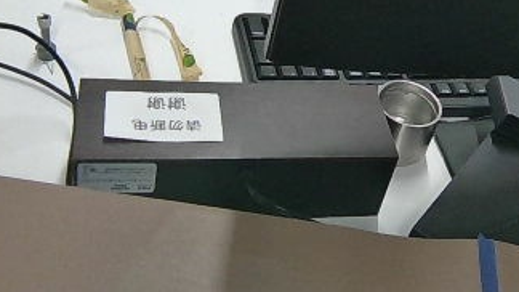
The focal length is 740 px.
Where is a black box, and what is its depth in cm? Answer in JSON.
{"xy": [305, 151], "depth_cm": 53.2}
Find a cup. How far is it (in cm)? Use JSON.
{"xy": [412, 108], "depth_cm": 64.6}
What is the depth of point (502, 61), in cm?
53.6
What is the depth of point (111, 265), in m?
0.386
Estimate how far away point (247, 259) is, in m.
0.407
